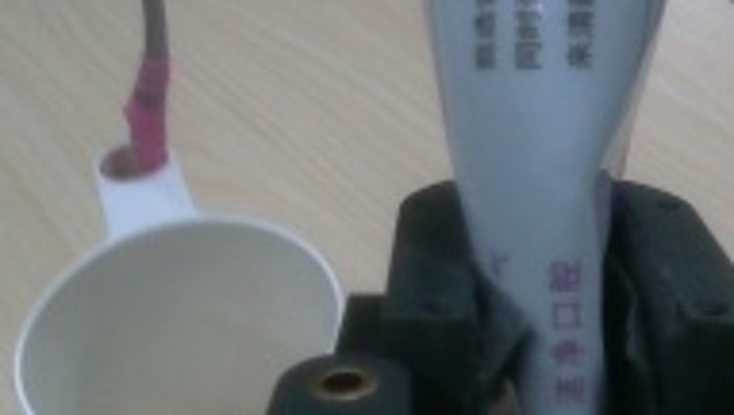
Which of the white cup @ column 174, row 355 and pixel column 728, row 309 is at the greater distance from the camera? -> white cup @ column 174, row 355
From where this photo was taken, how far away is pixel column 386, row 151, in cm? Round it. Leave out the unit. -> 41
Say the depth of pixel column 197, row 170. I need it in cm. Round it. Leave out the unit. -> 41
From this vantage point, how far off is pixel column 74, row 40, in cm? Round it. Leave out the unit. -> 50
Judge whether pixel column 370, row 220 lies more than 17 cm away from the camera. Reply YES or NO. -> YES
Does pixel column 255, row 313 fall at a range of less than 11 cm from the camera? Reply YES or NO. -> NO
